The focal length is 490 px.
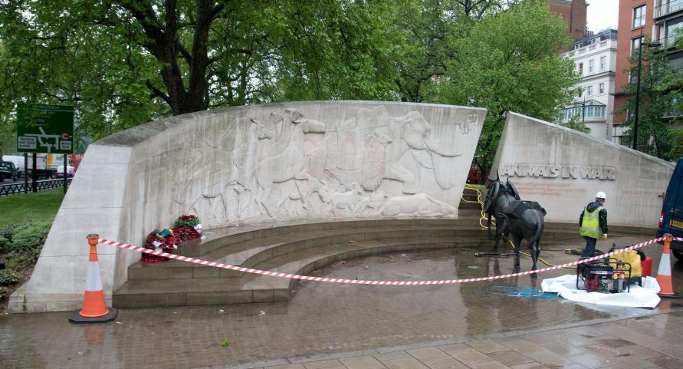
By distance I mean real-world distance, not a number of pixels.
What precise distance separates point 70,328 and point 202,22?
11400 millimetres

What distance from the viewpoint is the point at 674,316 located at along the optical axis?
7.87 meters

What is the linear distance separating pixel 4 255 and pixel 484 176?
2533 cm

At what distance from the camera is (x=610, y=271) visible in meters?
8.77

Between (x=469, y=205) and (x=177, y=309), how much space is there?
11856mm

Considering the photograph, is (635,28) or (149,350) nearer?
(149,350)

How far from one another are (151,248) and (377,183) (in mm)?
7542

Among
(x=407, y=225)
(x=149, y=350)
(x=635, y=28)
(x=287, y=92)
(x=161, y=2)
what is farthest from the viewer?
(x=635, y=28)

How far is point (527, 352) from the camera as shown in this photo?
6.19m

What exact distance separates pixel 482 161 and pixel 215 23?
15968 mm

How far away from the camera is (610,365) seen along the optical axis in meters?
5.81

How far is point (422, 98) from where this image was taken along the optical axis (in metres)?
29.5

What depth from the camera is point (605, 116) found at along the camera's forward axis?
53.7 meters

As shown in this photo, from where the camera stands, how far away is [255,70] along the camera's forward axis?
2327 centimetres

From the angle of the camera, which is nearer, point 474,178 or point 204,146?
point 204,146

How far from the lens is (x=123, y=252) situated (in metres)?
7.81

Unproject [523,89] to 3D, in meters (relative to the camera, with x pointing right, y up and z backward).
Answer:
(8.76, 4.58, -23.69)

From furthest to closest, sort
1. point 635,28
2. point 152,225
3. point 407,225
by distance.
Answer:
point 635,28, point 407,225, point 152,225

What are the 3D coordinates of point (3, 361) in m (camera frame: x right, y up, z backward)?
(-3.70, -1.94, -5.42)

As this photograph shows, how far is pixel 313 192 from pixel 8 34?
9721 millimetres

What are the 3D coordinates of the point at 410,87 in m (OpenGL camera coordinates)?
(4.26, 5.96, -30.34)

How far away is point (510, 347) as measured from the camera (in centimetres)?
637

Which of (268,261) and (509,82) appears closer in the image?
(268,261)
